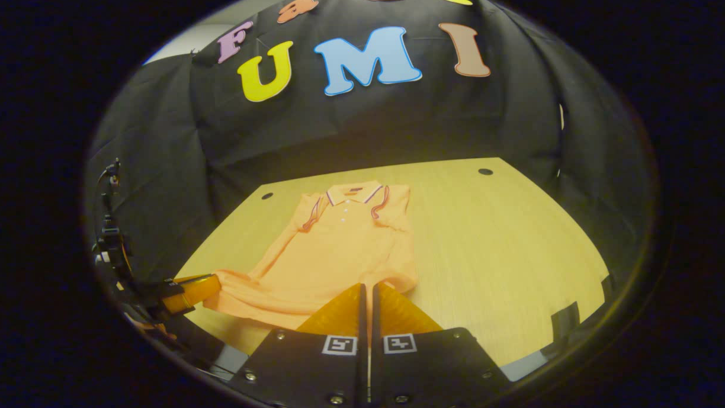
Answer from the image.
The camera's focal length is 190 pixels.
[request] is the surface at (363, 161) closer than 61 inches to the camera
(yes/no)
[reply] Yes
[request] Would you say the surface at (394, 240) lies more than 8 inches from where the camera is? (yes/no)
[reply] Yes
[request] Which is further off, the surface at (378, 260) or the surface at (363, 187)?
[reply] It's the surface at (363, 187).
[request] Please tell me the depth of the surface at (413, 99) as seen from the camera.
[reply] Approximately 21.1 inches.
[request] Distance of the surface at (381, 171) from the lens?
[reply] Around 27.2 inches.
